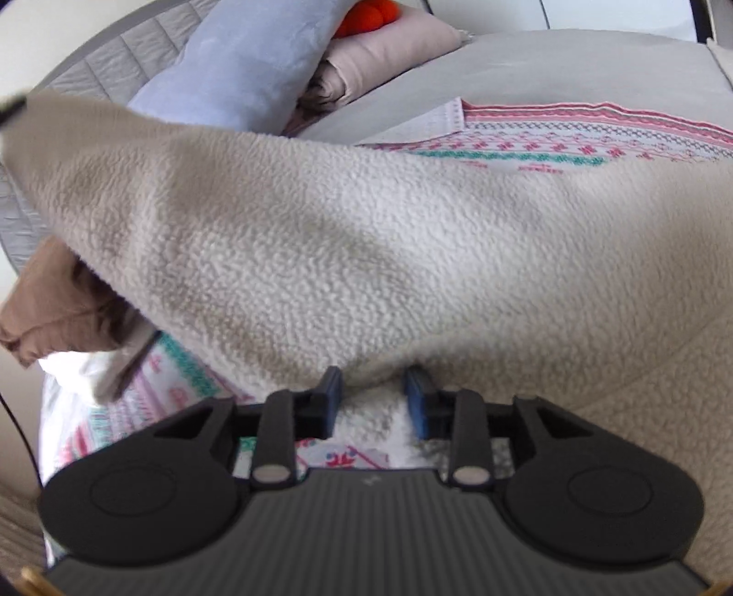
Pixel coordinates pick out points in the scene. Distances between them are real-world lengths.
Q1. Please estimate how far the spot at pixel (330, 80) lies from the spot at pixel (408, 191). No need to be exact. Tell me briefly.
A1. Roughly 66 centimeters.

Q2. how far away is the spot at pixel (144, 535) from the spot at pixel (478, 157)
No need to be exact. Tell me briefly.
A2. Somewhere around 32 centimeters.

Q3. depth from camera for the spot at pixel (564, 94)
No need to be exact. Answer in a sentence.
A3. I'd say 34 centimeters.

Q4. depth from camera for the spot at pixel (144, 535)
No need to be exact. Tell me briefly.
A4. 3 centimeters from the camera.

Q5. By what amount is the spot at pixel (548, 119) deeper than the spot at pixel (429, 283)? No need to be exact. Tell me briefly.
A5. 15 centimeters more distance.

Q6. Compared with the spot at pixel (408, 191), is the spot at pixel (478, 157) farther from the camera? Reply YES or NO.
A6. YES

